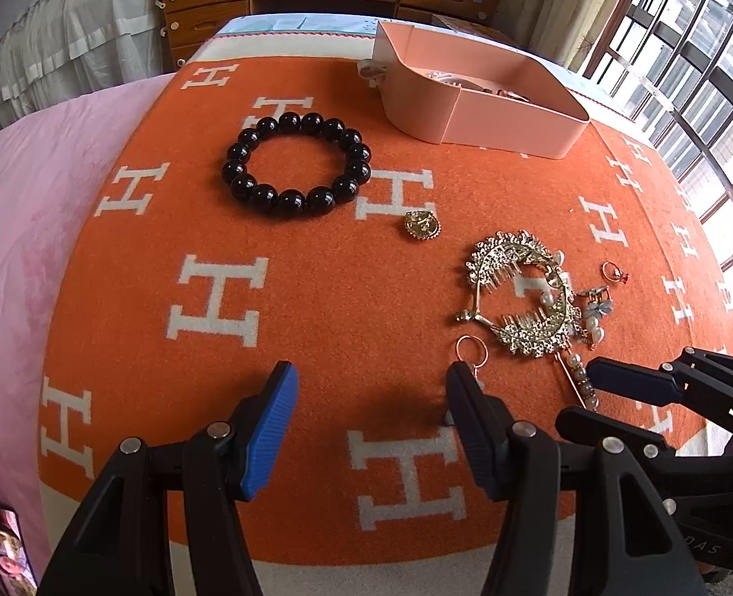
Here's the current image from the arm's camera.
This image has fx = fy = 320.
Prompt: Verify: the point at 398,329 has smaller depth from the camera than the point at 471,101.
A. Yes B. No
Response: A.

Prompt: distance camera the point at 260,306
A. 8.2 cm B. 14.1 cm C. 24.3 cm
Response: B.

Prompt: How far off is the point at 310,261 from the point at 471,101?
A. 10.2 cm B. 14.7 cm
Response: B.

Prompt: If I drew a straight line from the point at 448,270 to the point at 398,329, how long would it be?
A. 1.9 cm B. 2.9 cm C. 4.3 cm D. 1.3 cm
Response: C.

